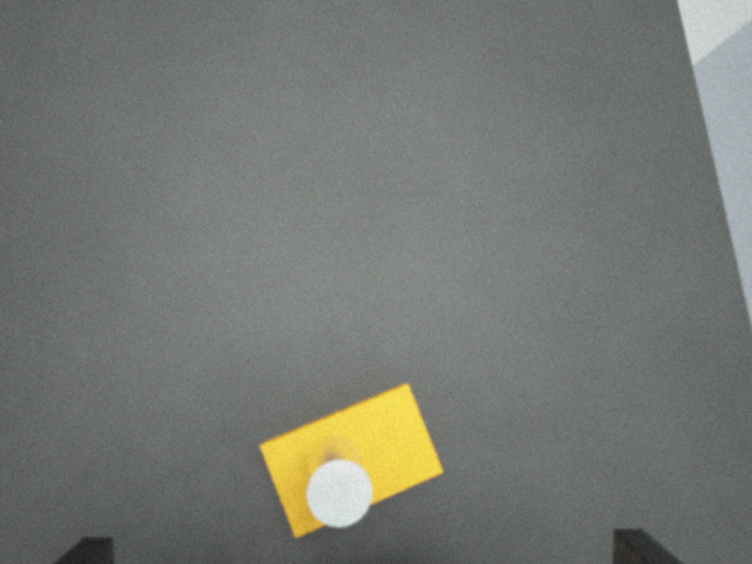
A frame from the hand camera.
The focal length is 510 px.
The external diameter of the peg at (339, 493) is 20 mm.
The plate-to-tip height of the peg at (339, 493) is 53 mm.
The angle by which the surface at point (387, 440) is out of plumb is 90 deg.
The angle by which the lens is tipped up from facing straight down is 11 deg.
